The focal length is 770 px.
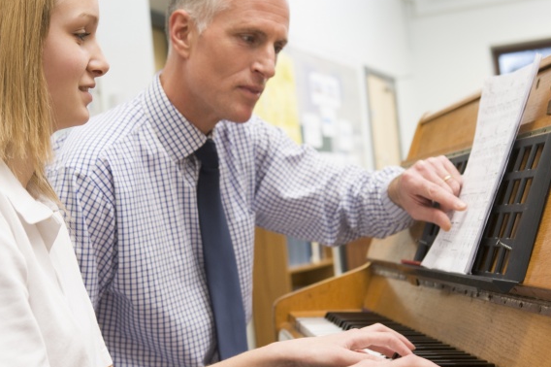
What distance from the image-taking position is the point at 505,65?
780 cm

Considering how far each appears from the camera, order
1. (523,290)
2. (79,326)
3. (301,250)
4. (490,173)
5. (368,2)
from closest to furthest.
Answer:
1. (79,326)
2. (523,290)
3. (490,173)
4. (301,250)
5. (368,2)

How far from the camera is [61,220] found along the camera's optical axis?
3.61ft

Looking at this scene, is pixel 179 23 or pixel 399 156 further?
pixel 399 156

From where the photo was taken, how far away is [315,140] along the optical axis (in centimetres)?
515

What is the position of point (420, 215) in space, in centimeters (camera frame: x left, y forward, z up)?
(-32, 172, -7)

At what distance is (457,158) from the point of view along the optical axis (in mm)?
1723

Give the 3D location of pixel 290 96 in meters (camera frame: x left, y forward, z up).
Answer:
(-0.09, 4.73, 0.54)

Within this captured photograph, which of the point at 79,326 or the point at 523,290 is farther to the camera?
the point at 523,290

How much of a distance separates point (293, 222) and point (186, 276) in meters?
0.42

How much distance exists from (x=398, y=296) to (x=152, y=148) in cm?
69

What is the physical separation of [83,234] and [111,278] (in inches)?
6.3

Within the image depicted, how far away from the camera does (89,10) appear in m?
1.13

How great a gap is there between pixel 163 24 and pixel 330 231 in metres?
2.12

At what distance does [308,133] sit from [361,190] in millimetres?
3052

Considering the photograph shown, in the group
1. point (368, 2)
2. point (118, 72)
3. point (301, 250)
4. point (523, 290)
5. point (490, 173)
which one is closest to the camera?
point (523, 290)

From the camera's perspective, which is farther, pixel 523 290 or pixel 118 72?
pixel 118 72

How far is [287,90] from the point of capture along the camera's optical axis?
4.68m

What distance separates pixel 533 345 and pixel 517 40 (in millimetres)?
6972

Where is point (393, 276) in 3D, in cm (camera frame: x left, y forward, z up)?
(-30, 196, -24)

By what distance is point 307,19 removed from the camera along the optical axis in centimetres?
537

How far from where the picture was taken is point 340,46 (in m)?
6.00

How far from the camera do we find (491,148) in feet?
4.91
